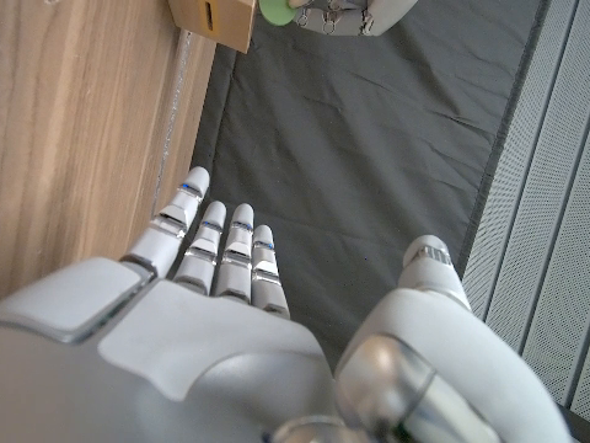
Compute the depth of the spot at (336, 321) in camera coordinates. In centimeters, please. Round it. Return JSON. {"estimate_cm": 79}
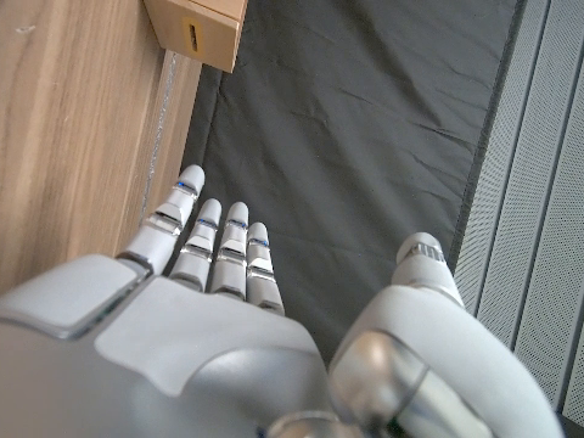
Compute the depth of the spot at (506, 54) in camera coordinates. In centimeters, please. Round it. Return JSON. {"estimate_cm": 90}
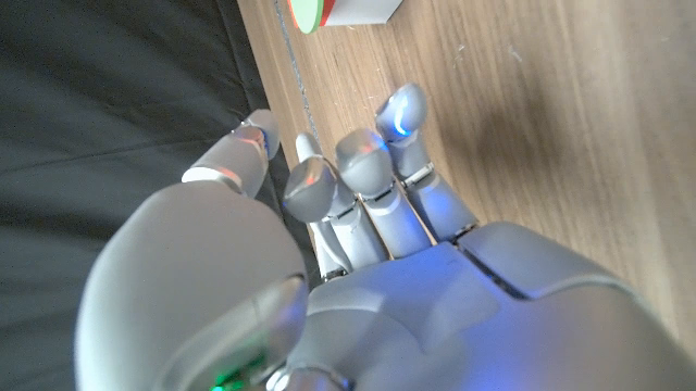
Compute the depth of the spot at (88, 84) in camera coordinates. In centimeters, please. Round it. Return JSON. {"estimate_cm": 52}
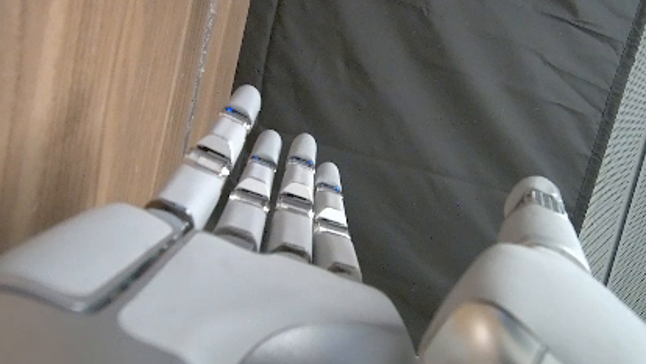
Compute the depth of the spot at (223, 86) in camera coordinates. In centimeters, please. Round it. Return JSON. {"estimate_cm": 54}
